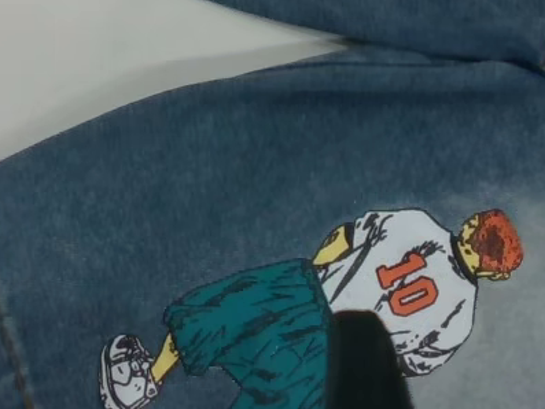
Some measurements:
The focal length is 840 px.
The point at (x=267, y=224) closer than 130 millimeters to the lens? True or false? False
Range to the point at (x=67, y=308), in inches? 7.7 inches
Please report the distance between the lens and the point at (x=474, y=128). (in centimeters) 23.2 centimeters
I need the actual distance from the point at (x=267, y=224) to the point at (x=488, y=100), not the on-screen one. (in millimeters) 72 millimeters
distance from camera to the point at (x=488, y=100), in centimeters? 23.4 centimeters
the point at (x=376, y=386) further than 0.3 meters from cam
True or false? False
